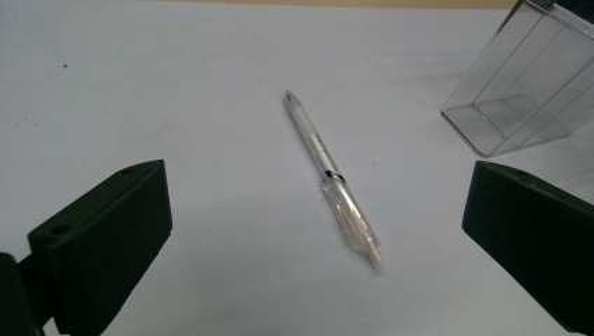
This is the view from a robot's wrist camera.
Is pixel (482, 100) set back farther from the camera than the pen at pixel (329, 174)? Yes.
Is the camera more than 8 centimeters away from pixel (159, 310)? Yes.
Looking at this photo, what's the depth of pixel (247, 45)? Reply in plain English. Its depth is about 28.6 centimeters.
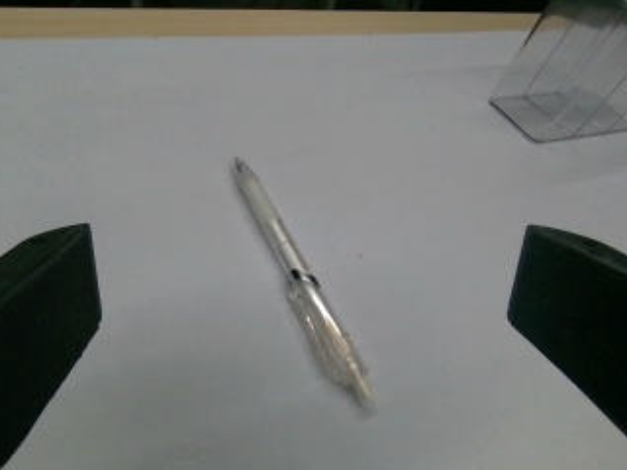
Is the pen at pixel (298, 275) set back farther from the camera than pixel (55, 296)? Yes.
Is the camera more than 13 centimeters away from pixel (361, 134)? Yes.
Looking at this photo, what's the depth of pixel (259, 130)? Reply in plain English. Its depth is about 27.8 centimeters.
